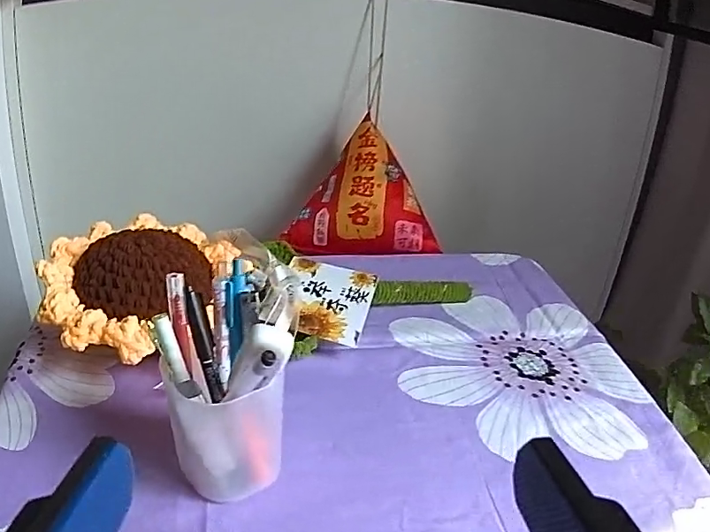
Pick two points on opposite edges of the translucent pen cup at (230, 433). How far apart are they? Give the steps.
Physical size ≈ 6.8 cm
Edge pixels: (172, 433), (281, 433)
Size in the image = 281 - 172 = 109 px
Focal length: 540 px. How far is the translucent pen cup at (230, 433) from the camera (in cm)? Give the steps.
Distance = focal length × physical size / size in the image = 540 × 6.8 / 109 = 33.7 cm
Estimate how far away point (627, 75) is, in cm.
78.4
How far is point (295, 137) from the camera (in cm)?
76.3
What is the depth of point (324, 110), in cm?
74.8
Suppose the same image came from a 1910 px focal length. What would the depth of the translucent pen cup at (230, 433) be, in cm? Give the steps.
Distance = focal length × physical size / size in the image = 1910 × 6.8 / 109 = 119.2 cm
